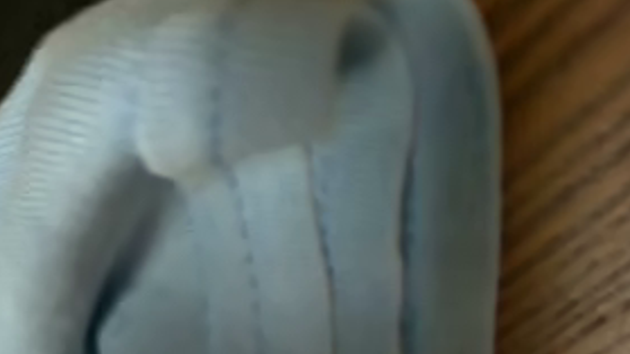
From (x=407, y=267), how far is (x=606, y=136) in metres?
0.025

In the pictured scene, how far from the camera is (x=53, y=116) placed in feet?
0.243

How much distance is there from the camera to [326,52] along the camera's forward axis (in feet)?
0.231

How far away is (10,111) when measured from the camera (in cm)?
8.4

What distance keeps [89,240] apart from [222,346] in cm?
1.9

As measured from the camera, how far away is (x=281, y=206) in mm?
77

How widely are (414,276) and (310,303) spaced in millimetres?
11

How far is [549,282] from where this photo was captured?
8.9 centimetres

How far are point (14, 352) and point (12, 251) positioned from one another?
0.040 ft

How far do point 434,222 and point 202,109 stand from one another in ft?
0.092

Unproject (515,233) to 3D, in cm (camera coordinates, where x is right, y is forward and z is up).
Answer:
(2.2, 8.8, -0.6)

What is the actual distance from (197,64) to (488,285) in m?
0.041

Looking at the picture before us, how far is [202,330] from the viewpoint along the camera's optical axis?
0.259 ft

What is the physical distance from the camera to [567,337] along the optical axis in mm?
91

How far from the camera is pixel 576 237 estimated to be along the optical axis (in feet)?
0.288

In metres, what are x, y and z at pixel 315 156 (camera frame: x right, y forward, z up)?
(0.000, 0.076, 0.002)

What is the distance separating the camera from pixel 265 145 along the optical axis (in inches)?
2.86

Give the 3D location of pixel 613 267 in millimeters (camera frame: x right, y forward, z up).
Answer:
(32, 88, -10)
